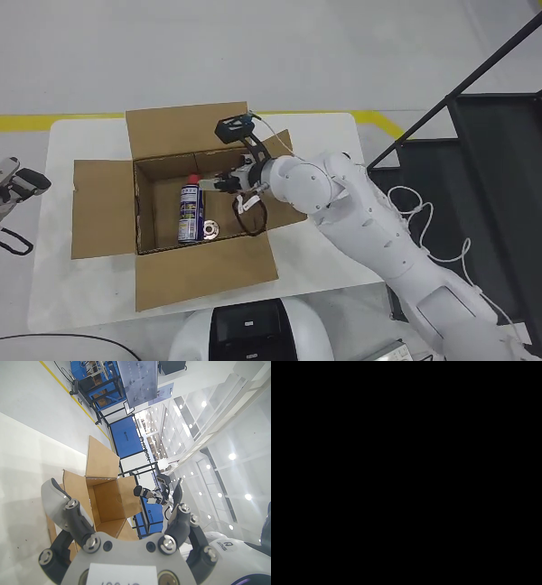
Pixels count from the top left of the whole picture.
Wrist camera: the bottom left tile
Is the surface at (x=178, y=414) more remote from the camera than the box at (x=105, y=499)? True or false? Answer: True.
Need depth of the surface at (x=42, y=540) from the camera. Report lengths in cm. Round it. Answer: 27 centimeters.
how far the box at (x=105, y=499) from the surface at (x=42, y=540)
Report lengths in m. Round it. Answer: 0.30 meters.
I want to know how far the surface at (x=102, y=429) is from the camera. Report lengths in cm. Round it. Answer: 322 centimeters.
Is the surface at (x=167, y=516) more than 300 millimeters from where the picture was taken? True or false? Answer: True.
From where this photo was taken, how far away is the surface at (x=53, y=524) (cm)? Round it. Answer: 30 centimeters.
